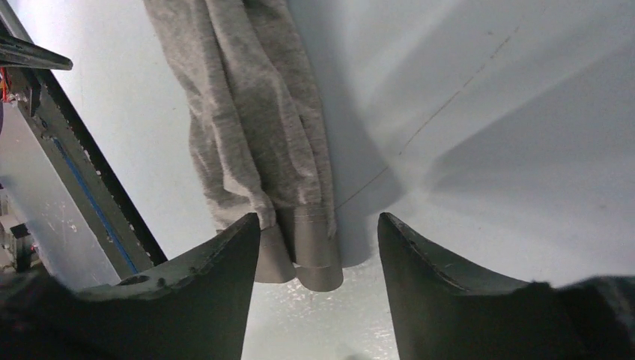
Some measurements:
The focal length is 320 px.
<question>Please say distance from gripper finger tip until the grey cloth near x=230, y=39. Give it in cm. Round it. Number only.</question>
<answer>9</answer>
